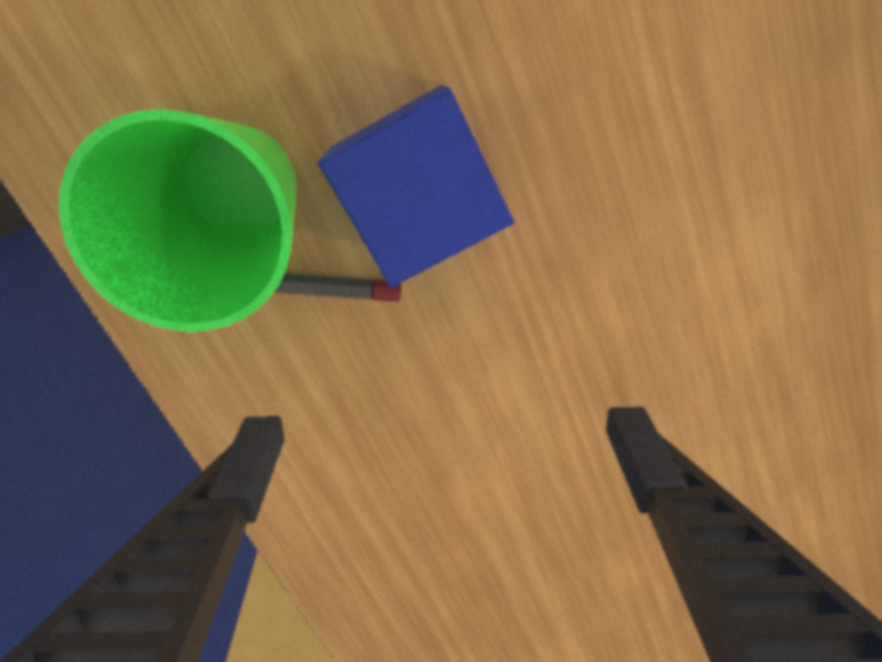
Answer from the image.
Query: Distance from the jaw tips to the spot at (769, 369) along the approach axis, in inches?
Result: Approx. 7.0 inches.
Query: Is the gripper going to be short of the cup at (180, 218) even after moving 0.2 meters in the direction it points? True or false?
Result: false
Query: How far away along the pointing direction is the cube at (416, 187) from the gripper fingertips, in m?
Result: 0.119 meters more.
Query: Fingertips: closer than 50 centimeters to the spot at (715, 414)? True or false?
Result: true
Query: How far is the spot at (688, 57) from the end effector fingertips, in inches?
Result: approx 8.7 inches
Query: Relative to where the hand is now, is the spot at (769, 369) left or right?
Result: The answer is right.
